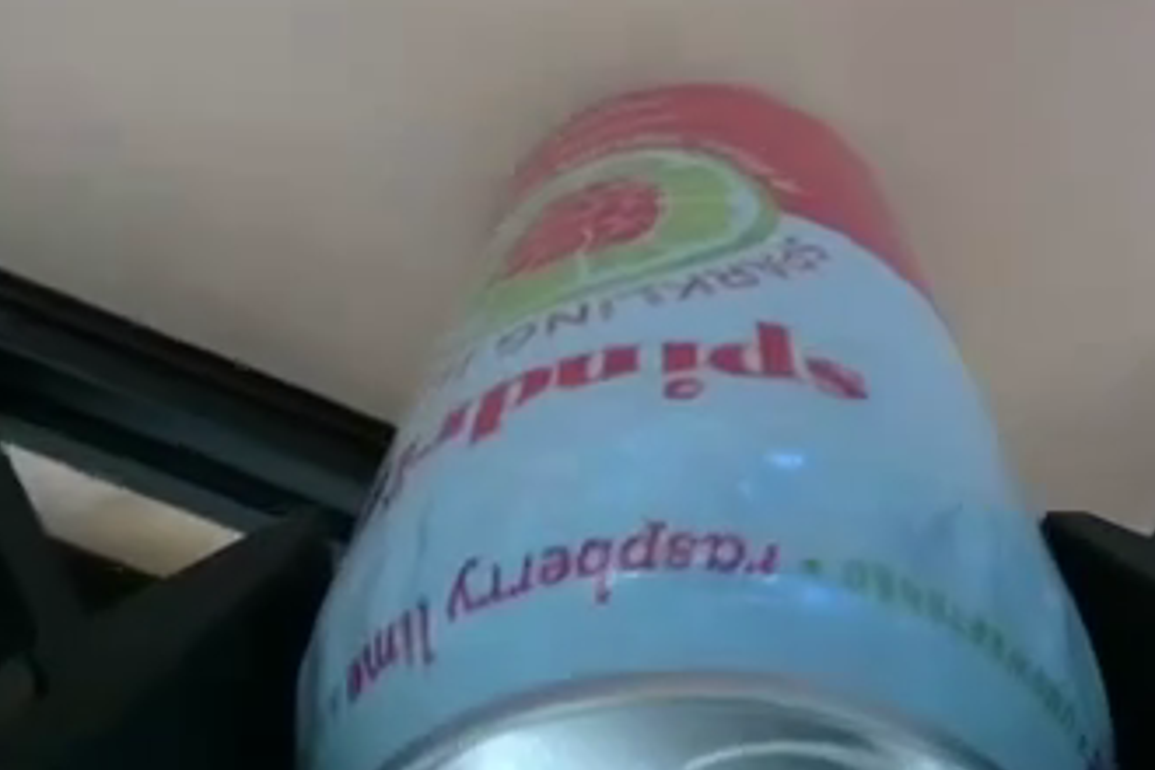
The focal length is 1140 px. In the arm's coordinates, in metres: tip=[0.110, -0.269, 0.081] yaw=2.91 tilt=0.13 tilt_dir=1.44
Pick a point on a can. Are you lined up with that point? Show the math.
Can: pixel (705, 754)
Going straight down, the gripper lands at: (684, 566)
Gap right in the image ≈ -0.002 m
Gap up in the image ≈ 0.014 m (measured parallel to the ground, though from here the point appears below the landing spot)
Image right, in the arm's axes = (cos(yaw), sin(yaw)) = (cos(2.91), sin(2.91)) = (-0.973, 0.230)
Image up, in the arm's axes = (-sin(yaw), cos(yaw)) = (-0.230, -0.973)
Move = gap right × image right + gap up × image up = -0.002 × (-0.973, 0.230) + 0.014 × (-0.230, -0.973) = (-0.001, -0.014) m
Target = tip + move = (0.110, -0.269) + (-0.001, -0.014) = (0.109, -0.283) m
Length of the move = √((-0.001)² + (-0.014)²) = 0.014 m
Lined up (within 0.02 m)? 0.014 < 0.02, so yes
